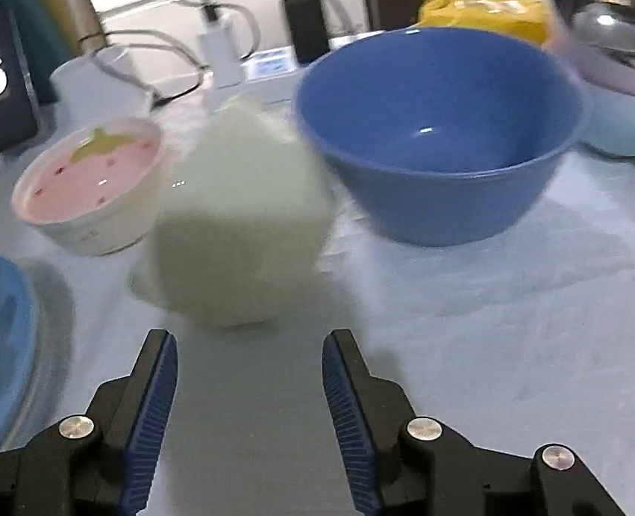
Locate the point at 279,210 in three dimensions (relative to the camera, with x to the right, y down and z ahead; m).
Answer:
(-0.015, -0.019, 0.185)

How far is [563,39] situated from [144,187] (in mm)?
288

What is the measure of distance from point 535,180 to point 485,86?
114 mm

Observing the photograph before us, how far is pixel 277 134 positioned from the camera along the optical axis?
0.193 m

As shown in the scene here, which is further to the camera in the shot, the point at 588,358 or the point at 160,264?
the point at 588,358

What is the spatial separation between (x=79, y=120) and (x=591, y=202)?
464 mm

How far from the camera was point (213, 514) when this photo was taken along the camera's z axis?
0.178 meters

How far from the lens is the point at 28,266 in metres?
0.302

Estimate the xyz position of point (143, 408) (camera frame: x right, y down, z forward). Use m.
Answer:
(-0.034, 0.031, 0.085)

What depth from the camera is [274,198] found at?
184 millimetres

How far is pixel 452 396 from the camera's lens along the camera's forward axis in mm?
202

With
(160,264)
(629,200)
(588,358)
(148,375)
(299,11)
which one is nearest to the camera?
(148,375)

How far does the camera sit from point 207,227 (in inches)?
6.85

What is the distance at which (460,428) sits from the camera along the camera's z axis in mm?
191

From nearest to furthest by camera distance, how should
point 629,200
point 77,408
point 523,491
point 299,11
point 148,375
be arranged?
1. point 523,491
2. point 148,375
3. point 77,408
4. point 629,200
5. point 299,11

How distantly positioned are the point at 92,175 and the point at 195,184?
0.693 feet

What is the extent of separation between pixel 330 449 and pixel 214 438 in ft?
0.181

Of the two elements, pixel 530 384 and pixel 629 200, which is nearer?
pixel 530 384

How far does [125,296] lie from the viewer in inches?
10.72

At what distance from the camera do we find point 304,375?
0.222 m

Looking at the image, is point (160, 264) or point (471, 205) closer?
point (160, 264)

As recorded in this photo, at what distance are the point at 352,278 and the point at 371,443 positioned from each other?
18.0 cm

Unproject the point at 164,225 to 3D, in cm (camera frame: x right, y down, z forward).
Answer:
(-5.9, -1.2, 17.0)
